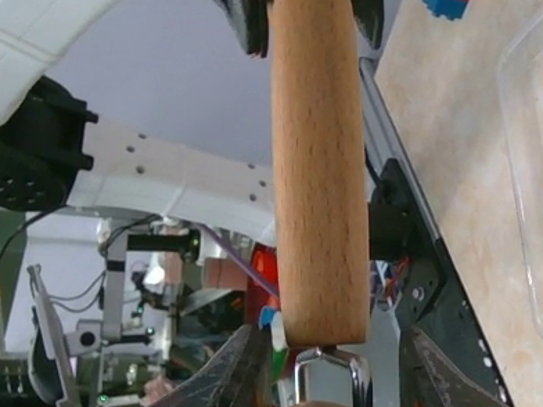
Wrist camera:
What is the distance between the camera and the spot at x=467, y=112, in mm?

557 millimeters

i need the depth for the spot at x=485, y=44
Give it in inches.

21.1 inches

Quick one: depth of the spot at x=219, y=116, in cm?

89.3 centimeters

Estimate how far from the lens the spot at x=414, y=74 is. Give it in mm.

683 millimeters

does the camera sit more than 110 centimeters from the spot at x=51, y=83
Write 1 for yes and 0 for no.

0

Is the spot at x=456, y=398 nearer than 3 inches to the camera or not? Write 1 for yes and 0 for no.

0

